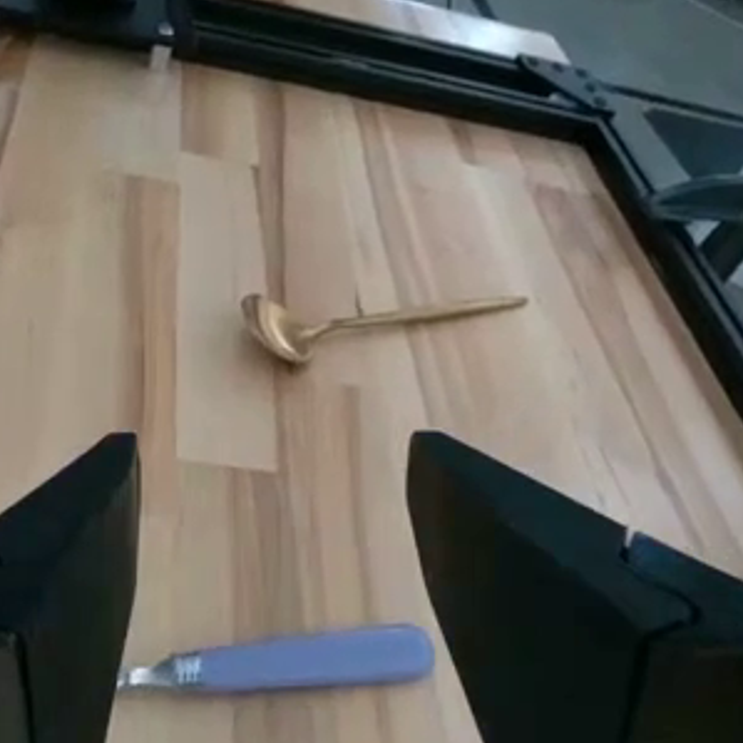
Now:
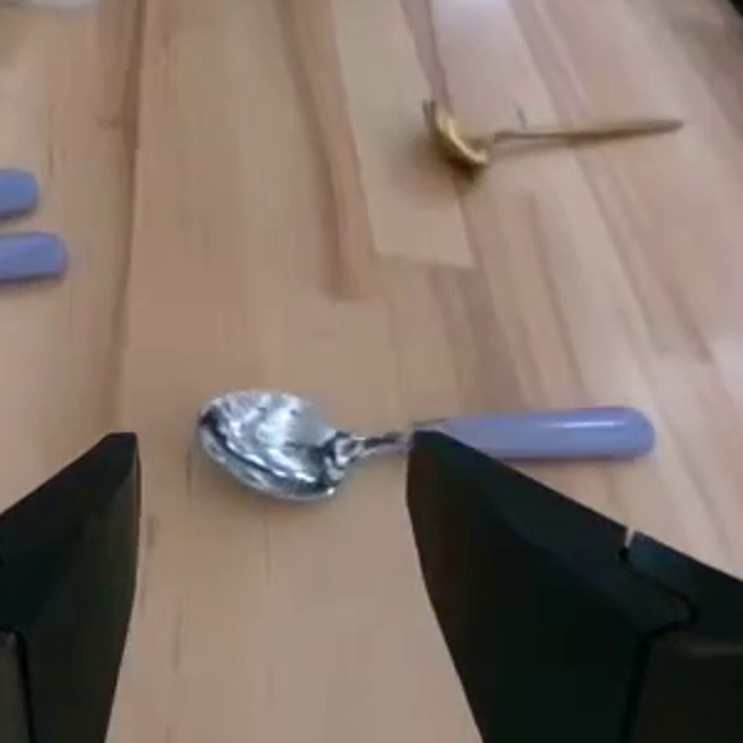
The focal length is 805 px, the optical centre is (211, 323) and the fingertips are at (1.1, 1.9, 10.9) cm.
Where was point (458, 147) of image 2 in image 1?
[276, 344]
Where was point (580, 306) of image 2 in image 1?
[384, 510]
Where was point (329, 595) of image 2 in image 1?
out of view
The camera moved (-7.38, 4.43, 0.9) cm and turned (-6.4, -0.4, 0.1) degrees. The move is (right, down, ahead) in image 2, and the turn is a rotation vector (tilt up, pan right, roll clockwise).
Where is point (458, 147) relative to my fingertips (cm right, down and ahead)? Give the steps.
Match in image 1: (276, 344)
Lens distortion: small
Without the rotation = (276, 344) rotated by (6.4, 0.4, -0.1) degrees = (282, 254)
Disparity in x = 282 - 458 = -176 px
Pixels from centre = 282 - 211 = 71 px
Depth = (focal length × move right - pixels from centre × move ahead) / disparity = (805 × (-7.38) - 71 × 0.9) / (-176) = (-5940.9 - 63.9) / (-176) = -6004.8 / (-176) = 34.1 cm
Right of the camera = (x - centre x) × depth / focal length = (458 - 211) × 34.1 / 805 = 10.5 cm
Down from the camera = (y - centre y) × depth / focal length = (147 - 323) × 34.1 / 805 = -7.5 cm
Offset = (right, down, depth) - fingertips = (10.5, -7.5, 34.1) - (1.1, 1.9, 10.9) = (9.4, -9.4, 23.2) cm
Would the fingertips close on that exact spot? no
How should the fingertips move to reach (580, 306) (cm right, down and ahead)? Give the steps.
Match in image 1: (384, 510)
Lens distortion: small
Without the rotation = (384, 510) rotated by (6.4, 0.4, -0.1) degrees = (387, 417)
Disparity in x = 387 - 580 = -193 px
Pixels from centre = 387 - 211 = 176 px
Depth = (focal length × move right - pixels from centre × move ahead) / disparity = (805 × (-7.38) - 176 × 0.9) / (-193) = (-5940.9 - 158.4) / (-193) = -6099.3 / (-193) = 31.6 cm
Right of the camera = (x - centre x) × depth / focal length = (580 - 211) × 31.6 / 805 = 14.5 cm
Down from the camera = (y - centre y) × depth / focal length = (306 - 323) × 31.6 / 805 = -0.7 cm
Offset = (right, down, depth) - fingertips = (14.5, -0.7, 31.6) - (1.1, 1.9, 10.9) = (13.4, -2.6, 20.7) cm
Would the fingertips close on that exact spot? no
